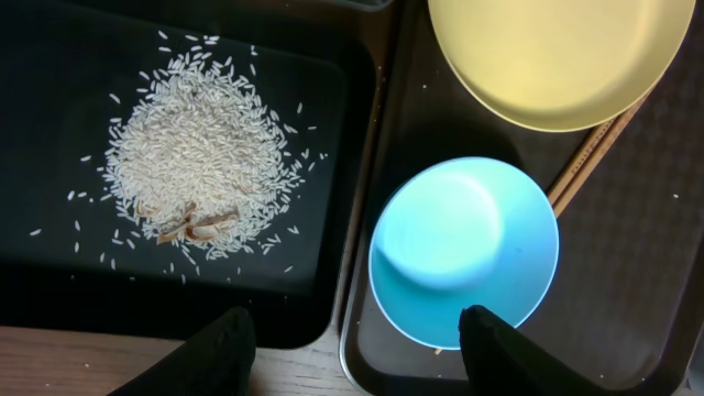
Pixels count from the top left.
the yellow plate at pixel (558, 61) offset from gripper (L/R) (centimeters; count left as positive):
-14.3
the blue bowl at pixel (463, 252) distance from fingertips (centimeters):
18.6
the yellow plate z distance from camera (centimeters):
24.8
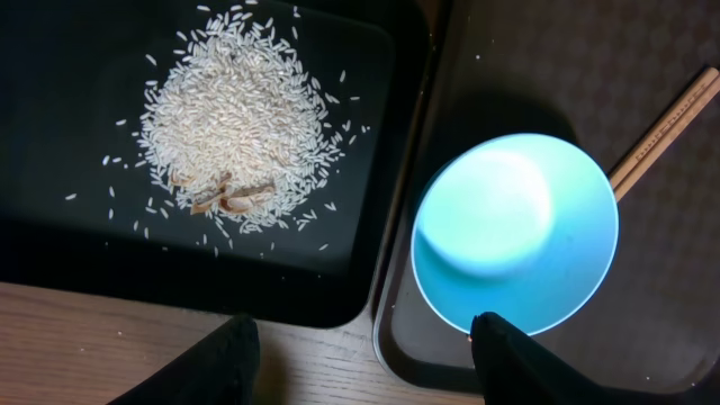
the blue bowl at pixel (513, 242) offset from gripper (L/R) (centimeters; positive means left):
-10.5
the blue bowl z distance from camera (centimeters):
25.2
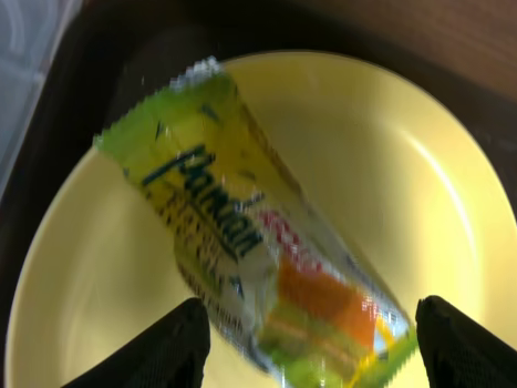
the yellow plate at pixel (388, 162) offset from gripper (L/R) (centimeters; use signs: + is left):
-3.4
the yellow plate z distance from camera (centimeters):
15.5
